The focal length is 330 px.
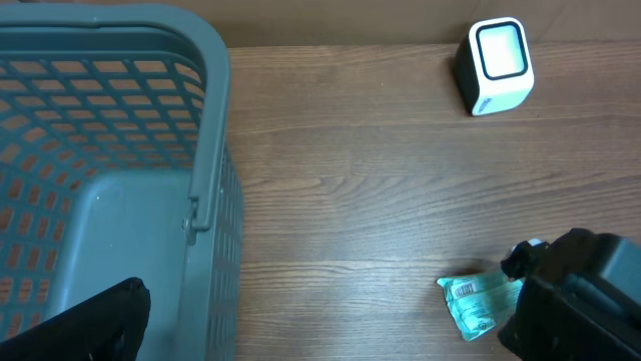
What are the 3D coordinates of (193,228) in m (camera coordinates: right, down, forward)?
(-0.075, 0.027, 0.189)

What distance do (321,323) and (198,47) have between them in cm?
35.7

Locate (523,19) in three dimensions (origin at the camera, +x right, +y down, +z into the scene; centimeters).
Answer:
(33.8, -27.2, 54.2)

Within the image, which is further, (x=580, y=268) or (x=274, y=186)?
(x=274, y=186)

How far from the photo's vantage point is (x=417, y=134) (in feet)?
1.713

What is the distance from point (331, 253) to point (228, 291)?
15.9cm

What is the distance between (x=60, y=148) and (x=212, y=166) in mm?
323

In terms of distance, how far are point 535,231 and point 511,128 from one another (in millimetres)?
168

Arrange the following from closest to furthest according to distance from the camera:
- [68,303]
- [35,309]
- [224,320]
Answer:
1. [224,320]
2. [35,309]
3. [68,303]

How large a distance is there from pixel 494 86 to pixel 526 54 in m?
0.073

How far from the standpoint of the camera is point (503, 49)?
0.484 m

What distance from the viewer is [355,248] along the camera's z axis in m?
0.461

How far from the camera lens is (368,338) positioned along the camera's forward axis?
423 mm

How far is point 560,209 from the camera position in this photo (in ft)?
1.581

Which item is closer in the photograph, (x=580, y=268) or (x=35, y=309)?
(x=580, y=268)

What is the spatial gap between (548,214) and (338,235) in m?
0.315

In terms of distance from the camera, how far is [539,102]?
543 millimetres

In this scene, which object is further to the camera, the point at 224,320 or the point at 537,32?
the point at 537,32

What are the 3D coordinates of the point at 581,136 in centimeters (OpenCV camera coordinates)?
(42.0, -7.2, 52.2)

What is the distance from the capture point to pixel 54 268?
422mm

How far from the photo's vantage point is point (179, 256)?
0.450 meters

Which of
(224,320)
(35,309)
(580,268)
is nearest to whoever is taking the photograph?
(580,268)

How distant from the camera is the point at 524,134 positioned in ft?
1.715
